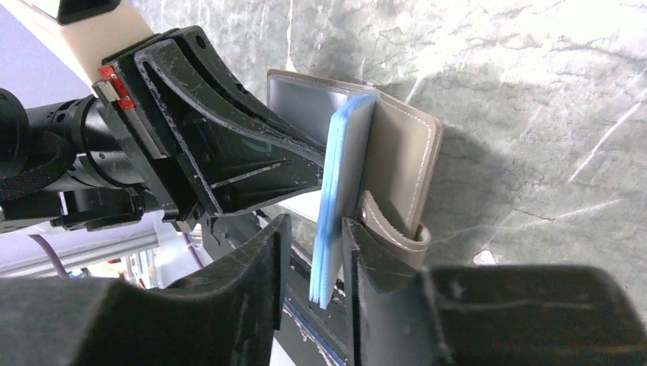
(1) How deep is the wallet seen at <405, 154> relative to the fingertips, in the gripper's pointing direction?
[A] 2.7 cm [B] 1.3 cm [C] 5.6 cm
Solution: [B] 1.3 cm
(2) Side offset from my fingertips to the wallet seen at <405, 154>?
[A] 3.7 cm left [B] 3.7 cm right
Solution: [B] 3.7 cm right
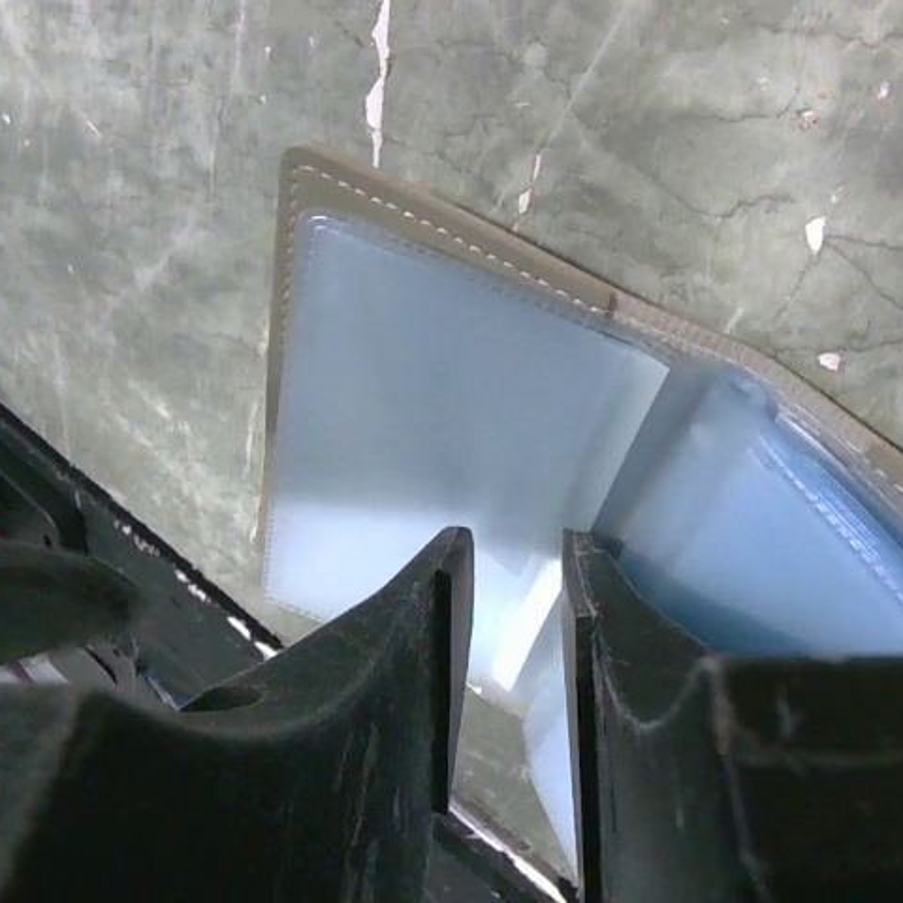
(3) How deep is the wallet relative to the fingertips, in the gripper's pointing direction (cm)?
Solution: 2.5 cm
(4) Side offset from my fingertips to the wallet (cm)?
Solution: 0.3 cm left
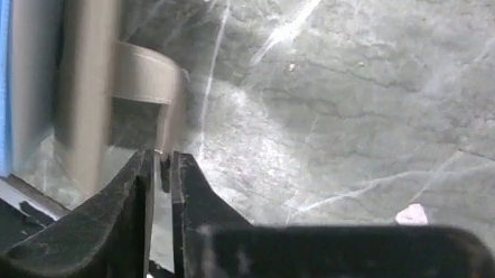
(5) How deep is the wallet relative to the fingertips, in the gripper's pointing direction?
[A] 3.7 cm [B] 1.8 cm
Solution: [A] 3.7 cm
(6) Side offset from my fingertips to the wallet?
[A] 5.1 cm left [B] 5.1 cm right
Solution: [A] 5.1 cm left
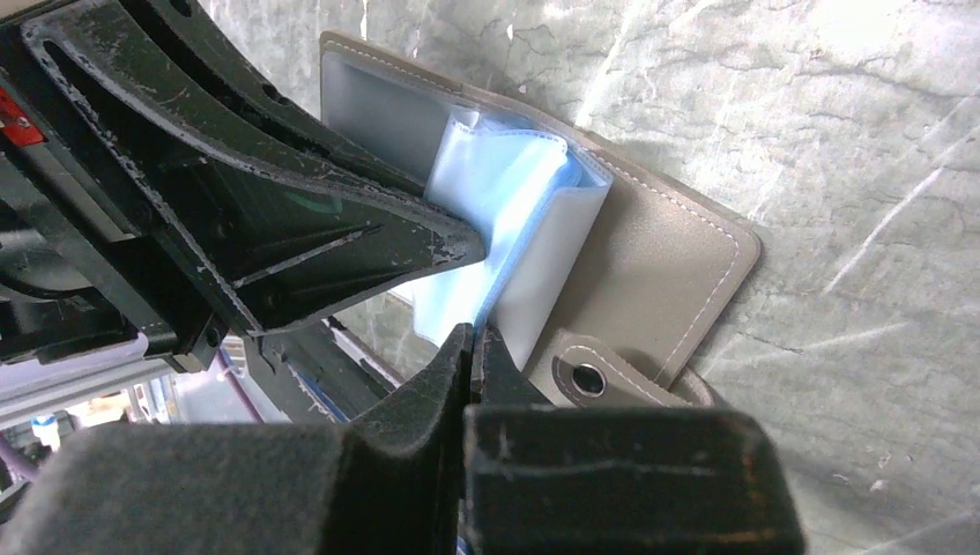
(7) How deep is the wallet seen at <603, 318> relative to the fingertips, in the gripper's pointing direction (cm)?
Solution: 0.9 cm
(8) Side offset from my fingertips to the wallet seen at <603, 318>?
[A] 3.8 cm left [B] 3.8 cm right
Solution: [B] 3.8 cm right
